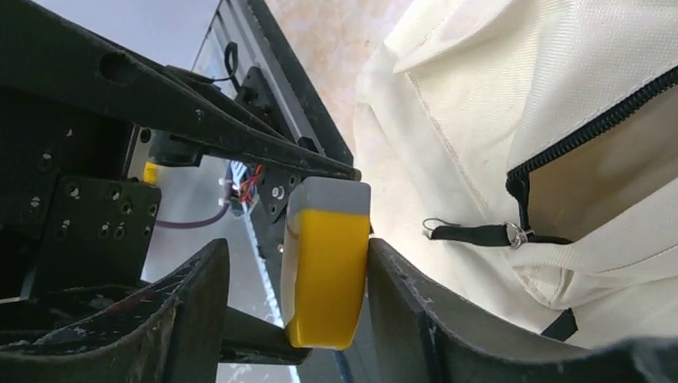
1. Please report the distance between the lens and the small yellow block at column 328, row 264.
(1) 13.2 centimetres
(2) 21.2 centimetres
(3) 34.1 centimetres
(1)
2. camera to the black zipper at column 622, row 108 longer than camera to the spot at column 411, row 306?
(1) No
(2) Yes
(2)
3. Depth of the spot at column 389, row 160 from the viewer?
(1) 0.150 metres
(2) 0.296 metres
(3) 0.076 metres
(2)
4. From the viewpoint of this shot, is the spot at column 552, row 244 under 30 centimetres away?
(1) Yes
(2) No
(1)
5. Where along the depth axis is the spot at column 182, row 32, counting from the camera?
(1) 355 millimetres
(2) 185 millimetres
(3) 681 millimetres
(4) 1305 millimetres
(3)
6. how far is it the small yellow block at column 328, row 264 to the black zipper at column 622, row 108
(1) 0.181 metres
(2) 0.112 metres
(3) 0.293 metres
(2)
